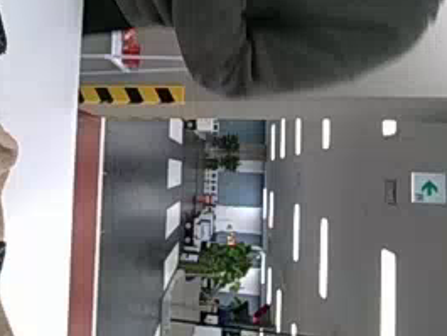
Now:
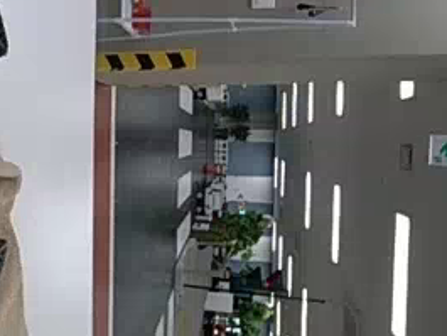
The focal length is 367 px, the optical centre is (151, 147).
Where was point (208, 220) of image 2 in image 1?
[196, 251]
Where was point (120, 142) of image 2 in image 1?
[108, 172]
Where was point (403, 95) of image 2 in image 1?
[386, 132]
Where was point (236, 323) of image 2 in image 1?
out of view
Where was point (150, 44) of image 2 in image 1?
[139, 79]
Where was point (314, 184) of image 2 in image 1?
[302, 217]
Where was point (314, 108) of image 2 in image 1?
[302, 141]
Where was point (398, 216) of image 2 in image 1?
[384, 253]
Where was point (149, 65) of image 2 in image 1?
[138, 98]
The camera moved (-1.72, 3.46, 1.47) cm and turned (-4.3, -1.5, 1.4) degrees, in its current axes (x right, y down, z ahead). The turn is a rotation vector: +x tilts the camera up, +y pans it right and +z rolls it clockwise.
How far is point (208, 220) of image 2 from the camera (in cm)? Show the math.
Same point in image 1: (196, 251)
Lens distortion: small
Without the rotation = (196, 251) rotated by (4.3, 1.5, -1.4) degrees = (207, 221)
Disparity in x = 207 - 208 = -1 px, too small to triangulate
Depth by eye ≈ 957.8 cm
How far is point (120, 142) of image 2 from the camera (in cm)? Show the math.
Same point in image 1: (108, 172)
Lens distortion: small
Without the rotation = (108, 172) rotated by (4.3, 1.5, -1.4) degrees = (118, 145)
Disparity in y = 145 - 142 = 3 px, too small to triangulate
Depth by eye ≈ 343.3 cm
